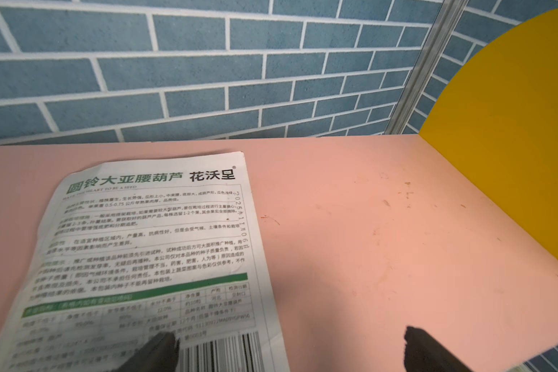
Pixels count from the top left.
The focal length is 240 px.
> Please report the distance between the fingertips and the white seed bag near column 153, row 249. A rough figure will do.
From the end effector fingertips to the white seed bag near column 153, row 249 it is 8cm.
